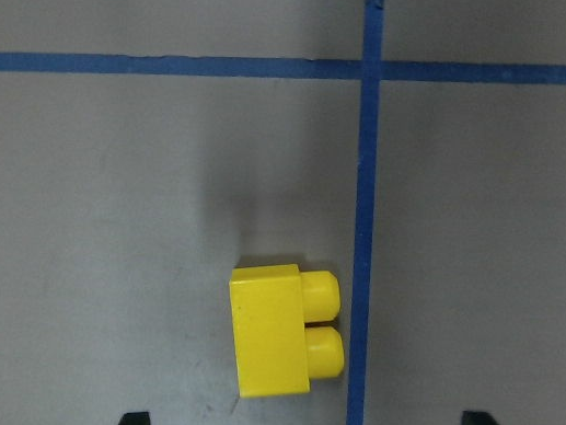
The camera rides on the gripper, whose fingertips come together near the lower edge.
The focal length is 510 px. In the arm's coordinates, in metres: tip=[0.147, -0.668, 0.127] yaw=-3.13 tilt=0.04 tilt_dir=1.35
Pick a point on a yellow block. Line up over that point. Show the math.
Yellow block: at (280, 353)
Going straight down, the gripper lands at: (296, 321)
Offset right in the image ≈ -0.008 m
Offset up in the image ≈ -0.017 m
Image right, in the arm's axes = (cos(yaw), sin(yaw)) = (cos(-3.13), sin(-3.13)) = (-1.000, -0.012)
Image up, in the arm's axes = (-sin(yaw), cos(yaw)) = (0.012, -1.000)
Move = offset right · image right + offset up · image up = -0.008 · (-1.000, -0.012) + (-0.017) · (0.012, -1.000) = (0.008, 0.017) m
Target = tip + move = (0.147, -0.668) + (0.008, 0.017) = (0.155, -0.651) m
Length of the move = √(0.008² + 0.017²) = 0.019 m
Lined up already (within 0.02 m)? 0.019 < 0.02, so yes
